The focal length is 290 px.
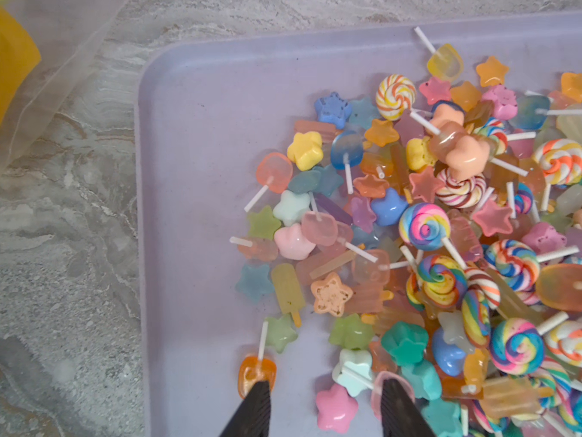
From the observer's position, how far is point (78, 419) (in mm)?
175

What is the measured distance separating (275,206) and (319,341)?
3.11 inches

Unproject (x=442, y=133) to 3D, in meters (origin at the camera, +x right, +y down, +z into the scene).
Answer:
(0.088, -0.045, 0.158)

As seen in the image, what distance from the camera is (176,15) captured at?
0.219 m

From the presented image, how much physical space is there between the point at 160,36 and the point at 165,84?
3.7 centimetres

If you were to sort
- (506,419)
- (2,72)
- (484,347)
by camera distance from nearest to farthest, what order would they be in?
(484,347), (506,419), (2,72)

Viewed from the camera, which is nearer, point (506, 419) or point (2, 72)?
point (506, 419)

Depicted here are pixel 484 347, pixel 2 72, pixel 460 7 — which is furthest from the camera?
pixel 460 7

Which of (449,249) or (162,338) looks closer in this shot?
(449,249)

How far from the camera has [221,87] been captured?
0.663ft

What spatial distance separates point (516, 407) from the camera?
12.7 centimetres

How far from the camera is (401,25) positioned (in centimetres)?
19.1

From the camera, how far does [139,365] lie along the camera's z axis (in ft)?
0.584

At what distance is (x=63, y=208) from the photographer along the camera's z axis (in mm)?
198

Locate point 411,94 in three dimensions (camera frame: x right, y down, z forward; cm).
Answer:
(7.7, -7.3, 17.8)

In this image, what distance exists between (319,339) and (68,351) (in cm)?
14.5

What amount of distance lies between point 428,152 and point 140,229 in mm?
173

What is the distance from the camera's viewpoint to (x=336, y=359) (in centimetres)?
16.5

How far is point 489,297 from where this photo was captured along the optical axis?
0.130m

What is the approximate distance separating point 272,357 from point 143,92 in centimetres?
17.2

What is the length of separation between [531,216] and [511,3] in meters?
0.160

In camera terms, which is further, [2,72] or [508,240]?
[2,72]

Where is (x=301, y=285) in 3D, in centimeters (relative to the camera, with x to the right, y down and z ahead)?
(0.7, 3.7, 16.8)
